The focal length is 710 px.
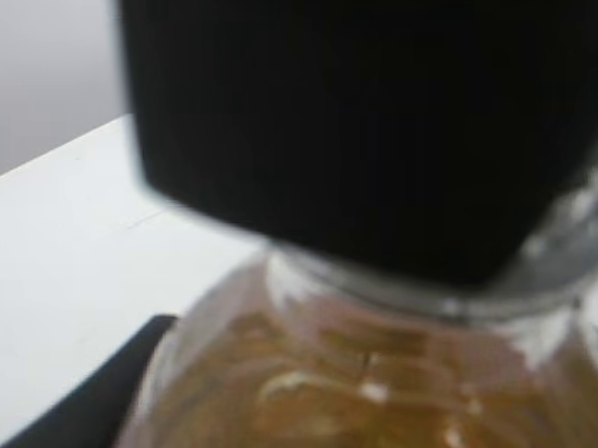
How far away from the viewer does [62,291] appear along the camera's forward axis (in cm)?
38.8

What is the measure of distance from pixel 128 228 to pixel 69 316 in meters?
0.085

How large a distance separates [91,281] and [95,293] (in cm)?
1.2

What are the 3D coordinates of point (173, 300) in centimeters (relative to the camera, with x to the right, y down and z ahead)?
(-6.3, 3.8, 37.2)

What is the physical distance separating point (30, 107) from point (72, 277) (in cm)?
29.0

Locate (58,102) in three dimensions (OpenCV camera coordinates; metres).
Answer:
(-0.216, -0.110, 0.652)

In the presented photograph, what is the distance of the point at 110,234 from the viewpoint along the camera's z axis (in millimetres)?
437

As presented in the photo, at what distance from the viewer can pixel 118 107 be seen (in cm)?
70.6

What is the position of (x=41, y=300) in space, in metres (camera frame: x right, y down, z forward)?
(-0.132, 0.038, 0.382)

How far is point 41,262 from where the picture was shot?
41.3 centimetres

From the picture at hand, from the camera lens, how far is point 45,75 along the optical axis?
2.075ft

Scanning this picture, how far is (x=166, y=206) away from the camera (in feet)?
1.513

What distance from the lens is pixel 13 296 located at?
1.269ft

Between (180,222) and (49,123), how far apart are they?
0.271 m

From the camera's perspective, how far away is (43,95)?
0.638 metres

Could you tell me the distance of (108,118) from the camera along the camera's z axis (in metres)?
0.702
